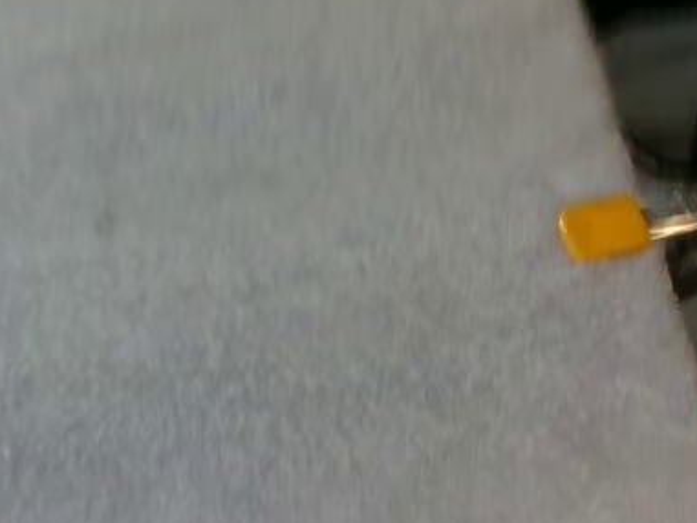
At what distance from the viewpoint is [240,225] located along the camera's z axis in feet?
1.439

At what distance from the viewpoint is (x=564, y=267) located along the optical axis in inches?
16.41

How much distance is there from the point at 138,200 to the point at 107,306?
0.049 m

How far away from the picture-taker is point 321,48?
483mm

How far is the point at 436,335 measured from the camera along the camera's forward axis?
1.338 ft

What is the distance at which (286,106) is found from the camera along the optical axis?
1.541 feet

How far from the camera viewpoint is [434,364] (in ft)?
1.319

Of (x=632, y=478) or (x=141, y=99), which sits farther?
(x=141, y=99)

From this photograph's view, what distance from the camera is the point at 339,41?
0.484 meters

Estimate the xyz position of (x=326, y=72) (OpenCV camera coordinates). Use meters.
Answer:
(-0.009, -0.079, 0.476)

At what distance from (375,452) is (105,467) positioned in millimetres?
97

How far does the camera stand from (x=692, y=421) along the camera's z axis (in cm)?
38.6

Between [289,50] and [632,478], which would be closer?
[632,478]

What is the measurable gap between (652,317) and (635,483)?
64 mm

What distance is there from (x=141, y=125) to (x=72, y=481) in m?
0.157

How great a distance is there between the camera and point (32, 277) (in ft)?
1.411

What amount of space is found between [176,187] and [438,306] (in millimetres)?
118

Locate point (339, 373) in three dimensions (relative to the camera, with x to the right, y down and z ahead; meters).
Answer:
(-0.003, 0.041, 0.404)

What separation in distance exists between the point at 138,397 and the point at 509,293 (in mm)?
142

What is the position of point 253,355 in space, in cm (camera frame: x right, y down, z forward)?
(-3.5, 3.5, 41.1)
